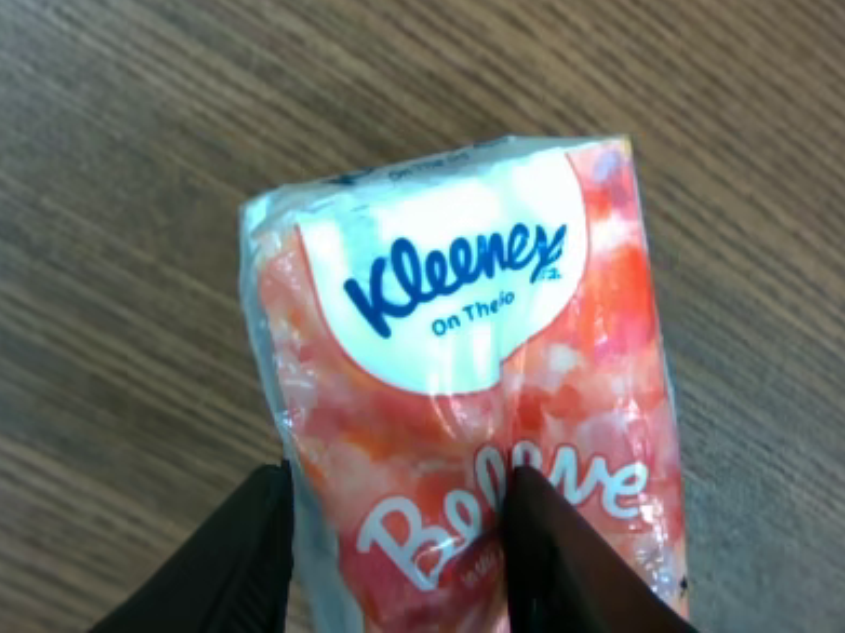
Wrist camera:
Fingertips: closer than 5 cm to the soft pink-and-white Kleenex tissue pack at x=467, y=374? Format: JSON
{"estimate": true}
